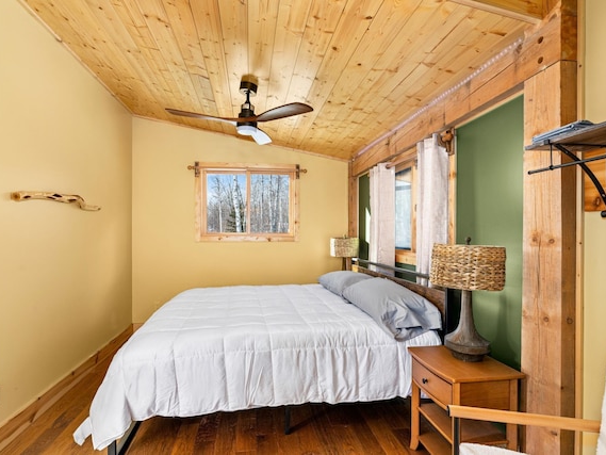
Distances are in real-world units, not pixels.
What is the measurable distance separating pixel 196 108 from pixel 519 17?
10.1 feet

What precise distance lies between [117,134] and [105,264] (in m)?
1.57

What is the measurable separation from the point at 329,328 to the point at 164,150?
3.43 m

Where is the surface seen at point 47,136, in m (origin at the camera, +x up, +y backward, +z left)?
(0.73, -2.38, 2.06)

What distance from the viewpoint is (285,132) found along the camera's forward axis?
12.2ft

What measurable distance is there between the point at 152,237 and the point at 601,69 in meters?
4.40

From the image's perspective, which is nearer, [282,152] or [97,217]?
[97,217]

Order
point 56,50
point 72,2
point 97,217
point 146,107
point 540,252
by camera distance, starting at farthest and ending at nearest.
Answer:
point 146,107 > point 97,217 > point 56,50 > point 72,2 > point 540,252

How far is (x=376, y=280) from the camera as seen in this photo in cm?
264

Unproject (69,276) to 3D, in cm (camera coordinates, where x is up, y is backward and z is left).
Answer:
(-44, -267, 210)

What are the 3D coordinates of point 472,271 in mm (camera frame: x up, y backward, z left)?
(-224, -1589, -863)

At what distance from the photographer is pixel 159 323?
2074mm

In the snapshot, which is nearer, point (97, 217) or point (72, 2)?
point (72, 2)

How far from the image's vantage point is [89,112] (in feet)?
9.89

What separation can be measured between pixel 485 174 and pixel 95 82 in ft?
12.1

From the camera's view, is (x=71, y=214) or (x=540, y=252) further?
(x=71, y=214)

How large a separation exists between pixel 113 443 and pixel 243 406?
724 mm

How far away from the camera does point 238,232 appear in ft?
14.1

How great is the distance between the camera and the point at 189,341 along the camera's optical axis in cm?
181

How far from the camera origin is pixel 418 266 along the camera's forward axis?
2.54 m

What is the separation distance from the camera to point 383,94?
2.47m

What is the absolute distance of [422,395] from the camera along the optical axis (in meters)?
2.04

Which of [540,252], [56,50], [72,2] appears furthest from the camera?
[56,50]
